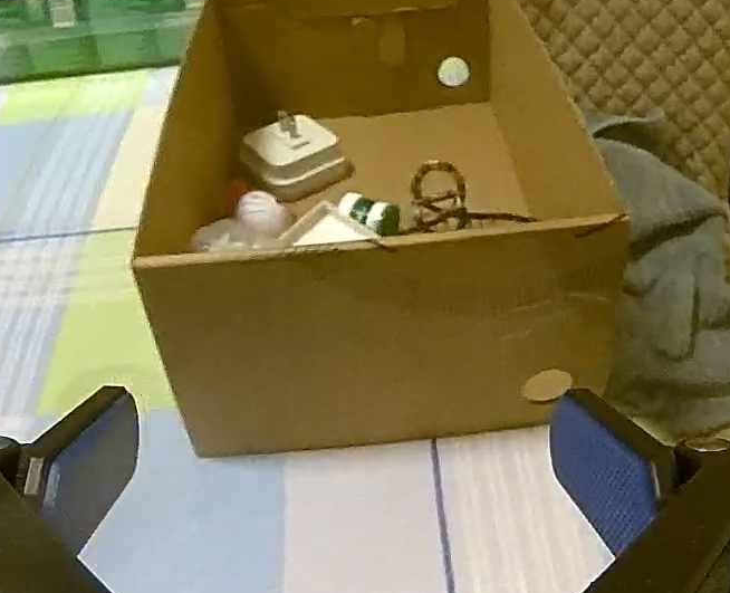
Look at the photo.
### Please report the distance between the lens and point (5, 331). I need it in centimetres.
51cm

### I want the one farther from the camera, point (604, 94) or point (412, 32).
Point (604, 94)

### Work out how far point (166, 187) is from the camera's viewpoint. I need it in centimetres.
42cm

### What's the camera depth reading for point (29, 408) in centimetres?
46cm

